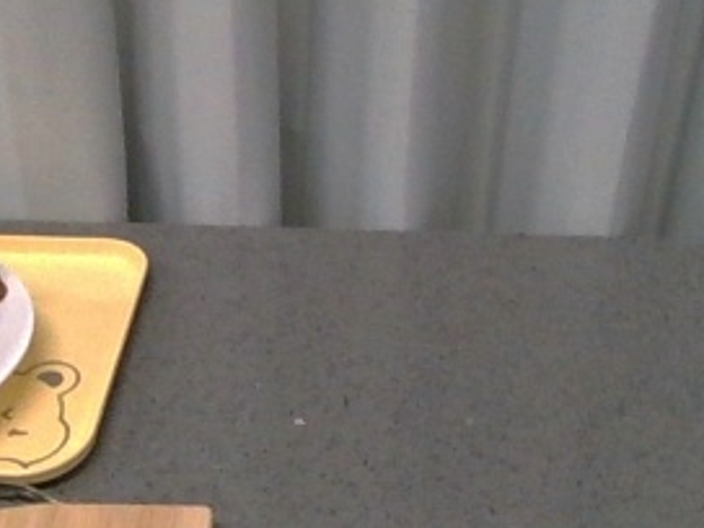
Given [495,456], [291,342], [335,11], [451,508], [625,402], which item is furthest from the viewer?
[335,11]

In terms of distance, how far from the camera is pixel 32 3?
25.15 inches

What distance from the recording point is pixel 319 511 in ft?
1.625

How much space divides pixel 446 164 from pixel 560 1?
136 mm

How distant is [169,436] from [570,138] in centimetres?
35.6

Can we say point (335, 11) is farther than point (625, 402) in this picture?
Yes

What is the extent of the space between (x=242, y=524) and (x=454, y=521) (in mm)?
101

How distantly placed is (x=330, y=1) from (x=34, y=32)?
19.5 cm

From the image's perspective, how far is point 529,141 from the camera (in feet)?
2.423

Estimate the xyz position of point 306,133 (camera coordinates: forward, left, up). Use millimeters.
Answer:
(738, 33, 94)

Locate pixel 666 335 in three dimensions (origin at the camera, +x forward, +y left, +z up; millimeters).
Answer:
(643, -190, -43)

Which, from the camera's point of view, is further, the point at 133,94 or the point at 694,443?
the point at 133,94

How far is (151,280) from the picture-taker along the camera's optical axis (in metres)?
0.676

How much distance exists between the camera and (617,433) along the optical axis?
0.558 meters

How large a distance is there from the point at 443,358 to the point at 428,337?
0.023 m

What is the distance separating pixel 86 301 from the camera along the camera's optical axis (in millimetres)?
644

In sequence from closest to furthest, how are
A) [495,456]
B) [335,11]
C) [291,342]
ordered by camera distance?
[495,456] → [291,342] → [335,11]

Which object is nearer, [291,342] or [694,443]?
[694,443]

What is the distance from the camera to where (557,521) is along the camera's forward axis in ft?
1.633

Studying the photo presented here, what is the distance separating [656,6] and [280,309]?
30.8 centimetres

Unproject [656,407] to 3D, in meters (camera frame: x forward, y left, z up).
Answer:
(0.580, -0.165, -0.079)

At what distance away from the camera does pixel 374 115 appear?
2.336 feet

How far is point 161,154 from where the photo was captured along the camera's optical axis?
0.728 metres
